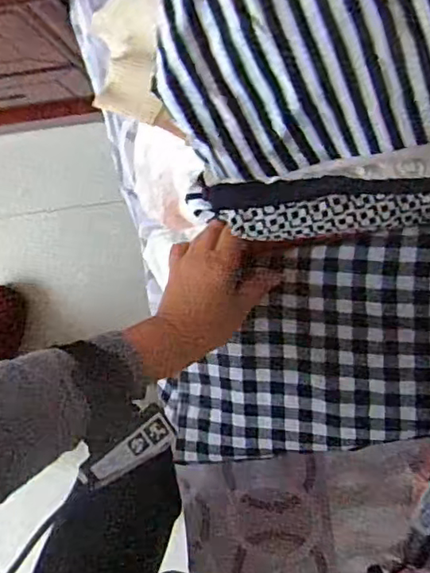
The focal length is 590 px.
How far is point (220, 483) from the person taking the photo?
0.635m

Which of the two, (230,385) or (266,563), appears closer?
(230,385)

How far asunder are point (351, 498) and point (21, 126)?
88.6 centimetres

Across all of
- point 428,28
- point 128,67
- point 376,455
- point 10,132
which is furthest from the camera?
point 10,132

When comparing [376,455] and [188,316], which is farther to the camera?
[376,455]

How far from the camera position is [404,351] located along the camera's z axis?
47.6 centimetres

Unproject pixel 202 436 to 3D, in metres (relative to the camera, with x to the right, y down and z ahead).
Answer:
(-0.011, 0.145, 0.559)

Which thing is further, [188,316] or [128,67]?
[188,316]

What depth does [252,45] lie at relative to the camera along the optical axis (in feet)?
1.116

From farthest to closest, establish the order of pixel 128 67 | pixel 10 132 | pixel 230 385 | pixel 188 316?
1. pixel 10 132
2. pixel 230 385
3. pixel 188 316
4. pixel 128 67

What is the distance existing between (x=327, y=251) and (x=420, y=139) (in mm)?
151

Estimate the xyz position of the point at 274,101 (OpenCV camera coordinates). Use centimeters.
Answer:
(3.6, -11.0, 34.9)

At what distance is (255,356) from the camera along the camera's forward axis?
0.519 m

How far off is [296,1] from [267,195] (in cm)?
14.8

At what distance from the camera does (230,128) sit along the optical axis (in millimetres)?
361

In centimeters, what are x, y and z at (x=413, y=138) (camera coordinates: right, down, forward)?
(12.4, -9.2, 36.0)

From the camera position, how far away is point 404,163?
400 mm

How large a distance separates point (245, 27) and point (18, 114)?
0.879m

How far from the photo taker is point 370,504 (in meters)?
0.610

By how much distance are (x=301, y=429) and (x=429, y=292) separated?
0.166 meters

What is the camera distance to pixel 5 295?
111.9 cm

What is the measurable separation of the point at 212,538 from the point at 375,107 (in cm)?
48.9

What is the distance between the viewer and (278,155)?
37.3 centimetres
